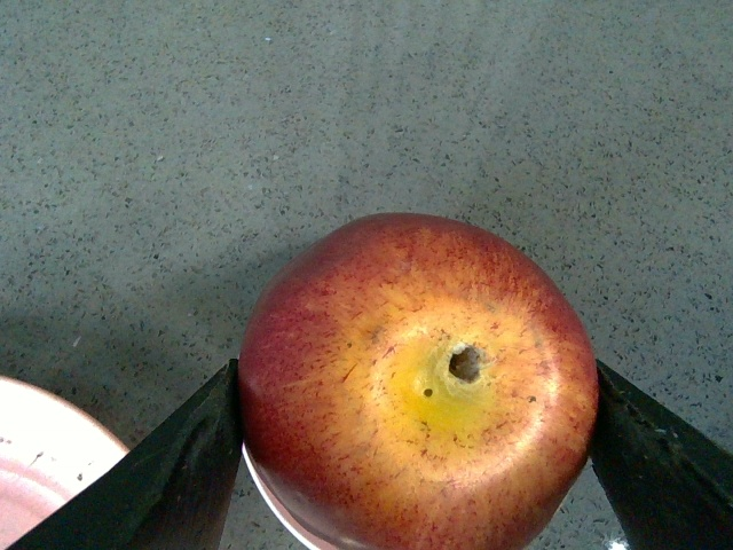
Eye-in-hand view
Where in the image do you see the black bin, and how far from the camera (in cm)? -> I can't tell, because I don't see any black bin.
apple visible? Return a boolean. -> true
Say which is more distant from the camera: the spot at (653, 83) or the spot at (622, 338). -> The spot at (653, 83) is the more distant one.
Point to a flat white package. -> The camera can't see the flat white package from here.
